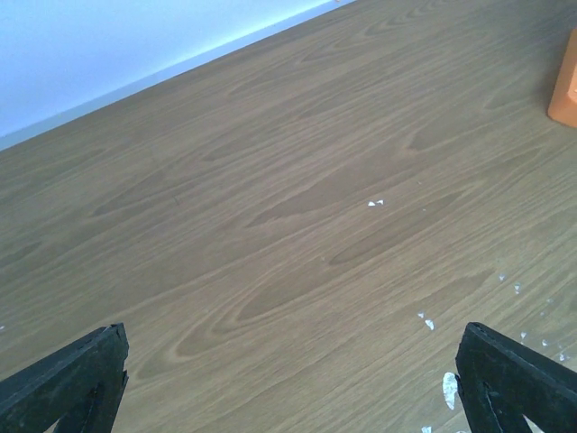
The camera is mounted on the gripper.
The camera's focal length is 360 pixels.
Operator: Which way is the orange power strip @ column 560, row 112 from the fingertips, left or right, and how far? Give it in cm.
Robot: 29.8 cm to the right.
Operator: Compute the distance along the gripper's forward axis from the finger tips to the orange power strip @ column 560, row 112. Give it in cm.
Robot: 32.6 cm.
